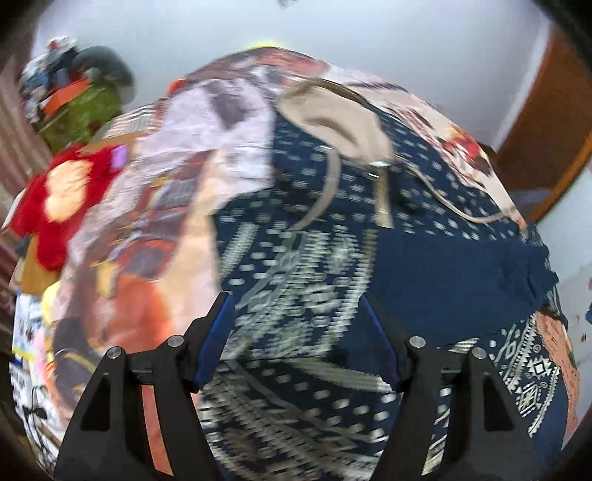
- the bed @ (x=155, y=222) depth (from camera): 25.4 centimetres.
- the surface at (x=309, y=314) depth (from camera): 21.9 centimetres.
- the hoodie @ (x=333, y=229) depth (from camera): 26.7 centimetres.
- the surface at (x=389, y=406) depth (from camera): 14.3 centimetres.
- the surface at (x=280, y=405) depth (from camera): 16.5 centimetres.
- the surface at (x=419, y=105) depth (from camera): 43.8 centimetres.
